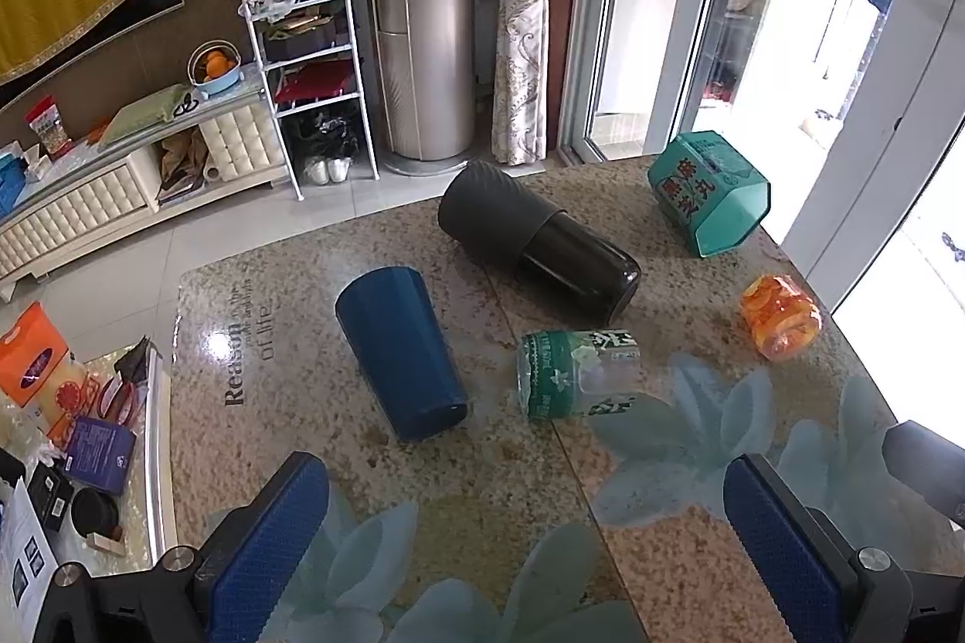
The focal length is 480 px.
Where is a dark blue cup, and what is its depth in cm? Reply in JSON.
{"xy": [386, 314], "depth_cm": 32.8}
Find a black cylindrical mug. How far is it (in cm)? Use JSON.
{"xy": [511, 227], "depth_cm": 38.5}
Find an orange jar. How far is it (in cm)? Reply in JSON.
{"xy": [781, 314], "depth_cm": 36.3}
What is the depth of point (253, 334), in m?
0.389
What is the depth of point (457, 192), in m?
0.399
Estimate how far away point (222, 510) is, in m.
0.294
